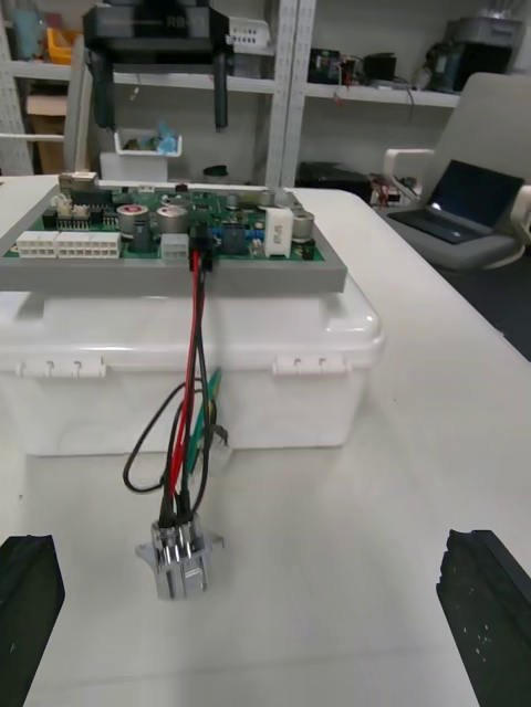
Depth order question: does the socket at (178, 552) come after the board at (133, 233) going away from the camera?
=> No.
Looking at this photo, what's the depth of the plug at (199, 240), in mm?
=> 231 mm.
Tell me the distance between the board at (133, 233) and the socket at (178, 552). (in mm)
=> 171 mm.
How far does the point at (329, 35) lie from the point of view of this shot, in mm?
=> 2513 mm.
